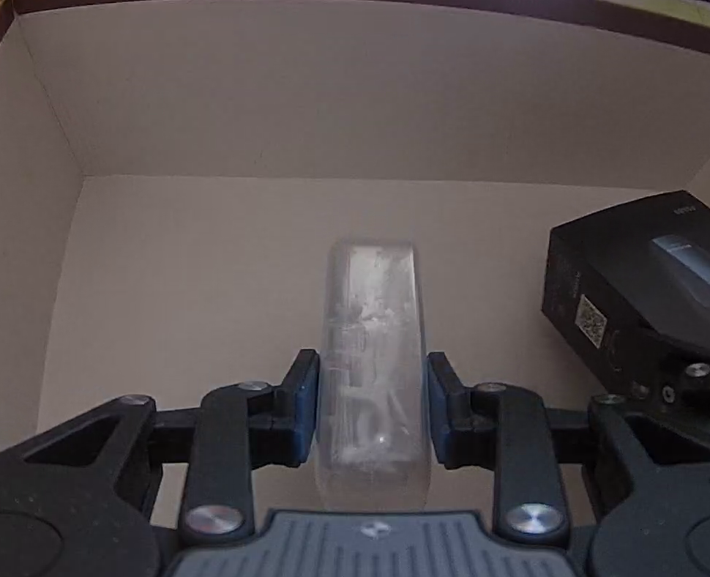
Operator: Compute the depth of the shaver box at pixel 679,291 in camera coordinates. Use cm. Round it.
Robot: Approximately 16 cm.
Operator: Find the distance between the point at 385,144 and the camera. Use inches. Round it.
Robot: Somewhere near 9 in.
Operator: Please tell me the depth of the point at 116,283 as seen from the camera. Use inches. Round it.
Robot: Around 9 in.
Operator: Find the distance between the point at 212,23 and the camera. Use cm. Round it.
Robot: It's 17 cm away.
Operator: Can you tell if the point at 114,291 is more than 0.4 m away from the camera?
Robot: Nope.
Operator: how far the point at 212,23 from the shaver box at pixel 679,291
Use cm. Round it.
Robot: I'd say 19 cm.
